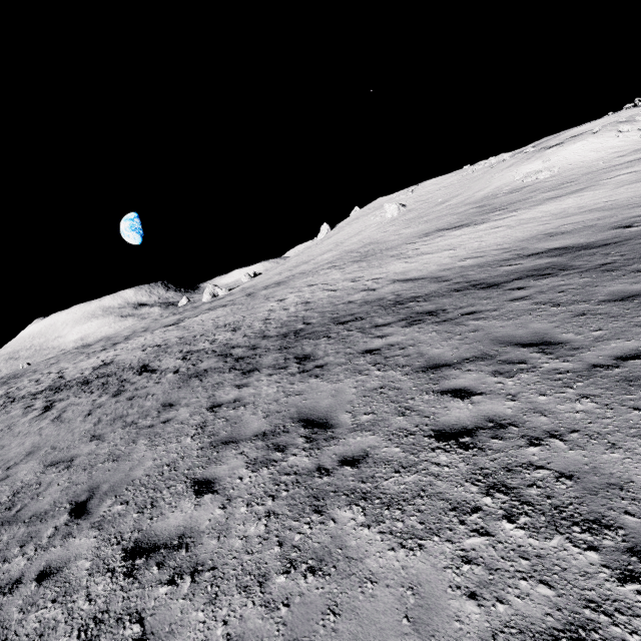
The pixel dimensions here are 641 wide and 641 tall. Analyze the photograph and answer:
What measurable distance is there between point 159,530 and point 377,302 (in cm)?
1098

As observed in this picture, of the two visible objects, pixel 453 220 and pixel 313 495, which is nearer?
pixel 313 495

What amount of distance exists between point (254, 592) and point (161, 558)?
147cm

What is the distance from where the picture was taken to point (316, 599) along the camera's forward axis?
8.79ft

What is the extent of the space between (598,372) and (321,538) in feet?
13.8

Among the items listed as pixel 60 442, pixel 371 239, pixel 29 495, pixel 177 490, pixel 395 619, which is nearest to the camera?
pixel 395 619

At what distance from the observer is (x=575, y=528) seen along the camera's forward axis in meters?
2.55

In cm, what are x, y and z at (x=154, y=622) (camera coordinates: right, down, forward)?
(-153, 278, 295)

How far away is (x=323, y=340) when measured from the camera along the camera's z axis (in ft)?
35.2

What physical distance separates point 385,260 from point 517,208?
10.7 m

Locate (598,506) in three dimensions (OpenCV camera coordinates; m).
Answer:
(2.31, 1.54, 2.66)

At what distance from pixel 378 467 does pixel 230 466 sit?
2.46 metres

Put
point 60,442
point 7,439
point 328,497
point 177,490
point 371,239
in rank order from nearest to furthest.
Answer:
1. point 328,497
2. point 177,490
3. point 60,442
4. point 7,439
5. point 371,239

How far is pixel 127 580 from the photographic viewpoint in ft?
11.6

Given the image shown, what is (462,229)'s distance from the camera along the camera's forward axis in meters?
24.7

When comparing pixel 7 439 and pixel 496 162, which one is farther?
pixel 496 162

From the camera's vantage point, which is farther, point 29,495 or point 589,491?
point 29,495

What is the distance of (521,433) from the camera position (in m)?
3.73

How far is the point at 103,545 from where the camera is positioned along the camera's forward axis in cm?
424

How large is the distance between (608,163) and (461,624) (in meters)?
35.9

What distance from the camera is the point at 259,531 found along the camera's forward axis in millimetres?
3594

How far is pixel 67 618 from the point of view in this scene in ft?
10.9

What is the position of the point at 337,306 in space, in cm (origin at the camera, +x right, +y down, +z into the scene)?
(81, -66, 1566)
